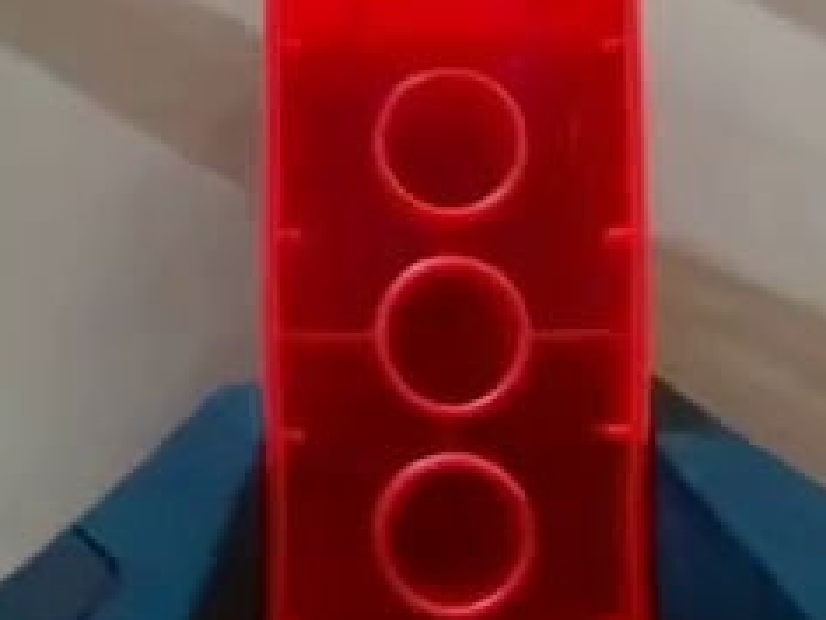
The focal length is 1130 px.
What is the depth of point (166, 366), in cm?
11.1
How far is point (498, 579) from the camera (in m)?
0.085
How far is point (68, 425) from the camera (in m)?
0.110
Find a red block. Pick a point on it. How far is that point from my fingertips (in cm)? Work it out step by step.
Where the fingertips would meet: pixel (435, 431), depth ~ 10.9 cm
Red block: pixel (453, 211), depth ~ 8.7 cm
Ahead = object depth - fingertip depth = 8.7 - 10.9 = -2.2 cm
Right of the fingertips ~ -0.1 cm
Down from the fingertips ~ -2.1 cm
Straight-line distance = sqrt(ahead**2 + right**2 + down**2) = sqrt((-2.2)**2 + (-0.1)**2 + (-2.1)**2) = 3.0 cm
